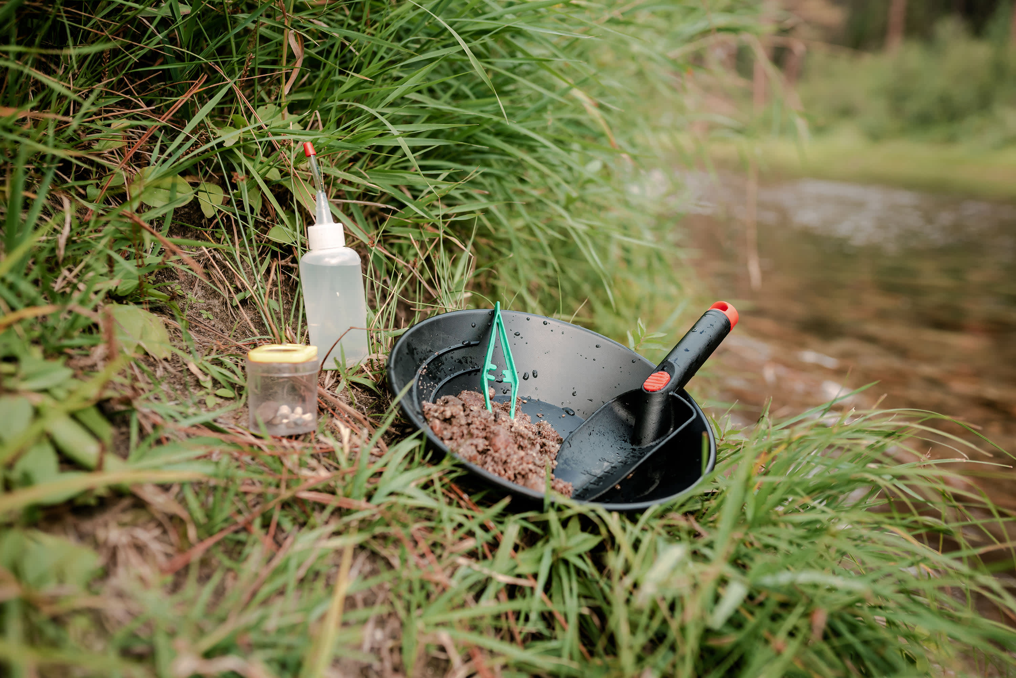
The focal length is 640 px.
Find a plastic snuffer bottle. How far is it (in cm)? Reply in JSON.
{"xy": [332, 284], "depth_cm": 50.8}
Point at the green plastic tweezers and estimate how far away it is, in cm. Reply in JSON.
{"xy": [508, 359], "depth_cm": 52.1}
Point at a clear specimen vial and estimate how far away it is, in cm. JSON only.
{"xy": [282, 388], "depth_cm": 43.8}
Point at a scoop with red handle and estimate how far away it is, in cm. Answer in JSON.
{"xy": [641, 413], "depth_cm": 51.7}
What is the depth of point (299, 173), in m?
0.536
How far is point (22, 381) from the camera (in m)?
0.337
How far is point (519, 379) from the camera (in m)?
0.556
